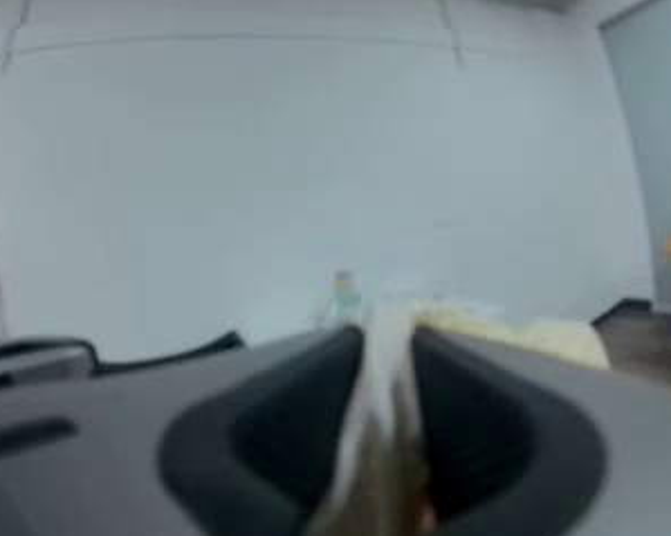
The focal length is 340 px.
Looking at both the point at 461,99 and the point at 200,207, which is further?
the point at 461,99

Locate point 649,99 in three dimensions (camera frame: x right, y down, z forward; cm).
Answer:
(230.3, -107.0, 161.2)

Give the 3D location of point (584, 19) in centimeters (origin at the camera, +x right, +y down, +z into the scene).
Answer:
(205.5, -192.6, 177.9)

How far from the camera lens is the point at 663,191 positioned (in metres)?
1.78

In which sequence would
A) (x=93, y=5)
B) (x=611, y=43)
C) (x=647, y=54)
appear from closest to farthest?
(x=93, y=5)
(x=647, y=54)
(x=611, y=43)

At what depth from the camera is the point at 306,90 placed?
1.51 m

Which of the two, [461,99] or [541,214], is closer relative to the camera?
[461,99]

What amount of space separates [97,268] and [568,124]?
3.06 meters

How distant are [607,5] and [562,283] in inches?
88.00

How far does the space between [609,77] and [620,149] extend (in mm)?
595

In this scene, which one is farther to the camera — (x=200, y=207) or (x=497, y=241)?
(x=497, y=241)

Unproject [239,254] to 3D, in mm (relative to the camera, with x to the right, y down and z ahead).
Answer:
(-431, -50, 1532)

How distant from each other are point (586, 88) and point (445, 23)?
1480 mm

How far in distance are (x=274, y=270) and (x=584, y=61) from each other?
2858 millimetres

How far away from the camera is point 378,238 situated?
66.75 inches

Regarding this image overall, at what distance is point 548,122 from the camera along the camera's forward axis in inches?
76.82

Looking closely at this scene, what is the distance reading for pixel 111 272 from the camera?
1402 millimetres

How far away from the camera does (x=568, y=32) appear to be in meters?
1.96

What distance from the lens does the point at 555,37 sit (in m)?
1.92

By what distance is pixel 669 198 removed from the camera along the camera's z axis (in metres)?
1.75

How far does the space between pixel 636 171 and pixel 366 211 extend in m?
2.18

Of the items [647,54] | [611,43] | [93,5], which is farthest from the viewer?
[611,43]

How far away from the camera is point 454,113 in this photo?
1.74m
